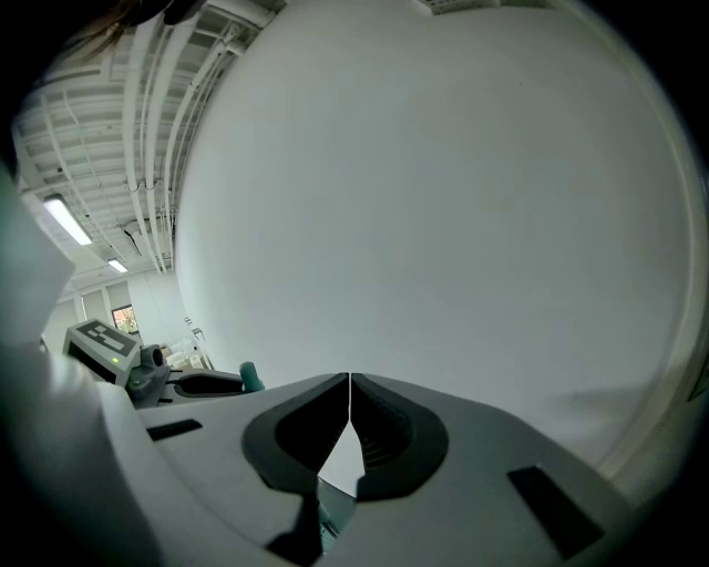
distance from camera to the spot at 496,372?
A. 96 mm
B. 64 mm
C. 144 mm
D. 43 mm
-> C. 144 mm
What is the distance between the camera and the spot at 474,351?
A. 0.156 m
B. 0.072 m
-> A. 0.156 m
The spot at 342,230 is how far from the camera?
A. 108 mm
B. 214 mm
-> B. 214 mm
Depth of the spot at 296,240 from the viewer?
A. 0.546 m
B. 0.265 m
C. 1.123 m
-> B. 0.265 m
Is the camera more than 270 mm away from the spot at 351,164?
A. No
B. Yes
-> A. No
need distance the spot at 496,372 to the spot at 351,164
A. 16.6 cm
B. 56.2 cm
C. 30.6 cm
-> C. 30.6 cm
